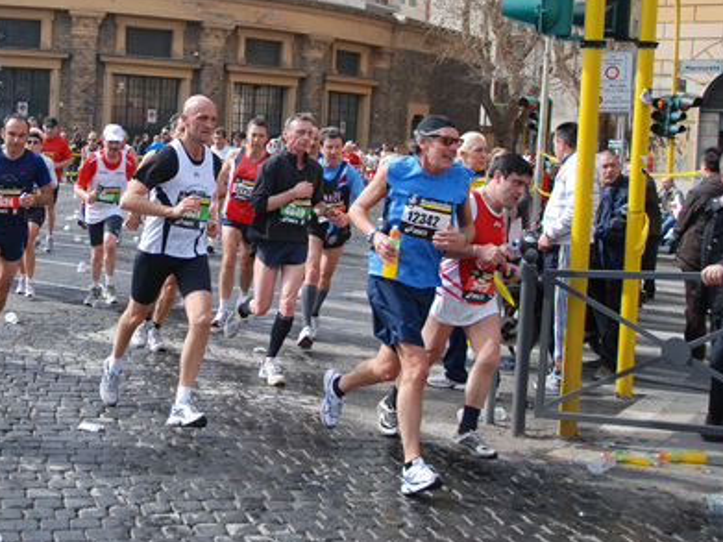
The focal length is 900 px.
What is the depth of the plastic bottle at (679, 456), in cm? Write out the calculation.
Edge pixels: (657, 455), (707, 458)
Physical span ≈ 31.2 cm
Apparent span = √((707 - 657)² + (458 - 455)²) = 50 px
Distance from the camera = focal length × physical span / apparent span = 900 × 31.2 / 50 = 561.6 cm
